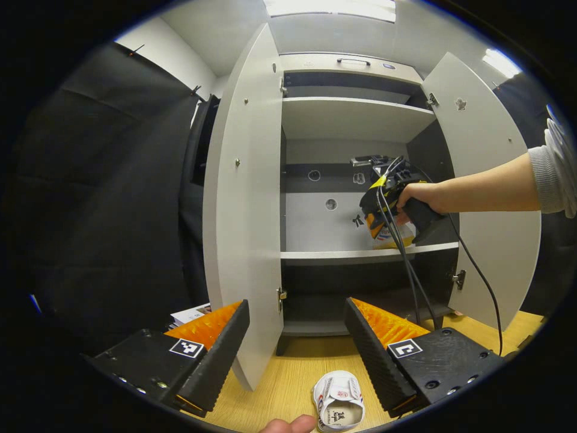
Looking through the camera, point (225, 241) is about 6 inches away.
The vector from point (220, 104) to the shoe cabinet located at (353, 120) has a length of 19 inches.
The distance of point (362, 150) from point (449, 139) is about 14 inches.
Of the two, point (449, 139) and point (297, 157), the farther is point (297, 157).
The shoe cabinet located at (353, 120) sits 20 inches from the camera.
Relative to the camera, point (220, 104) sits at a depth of 6 inches.
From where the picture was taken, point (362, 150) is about 25 inches away.
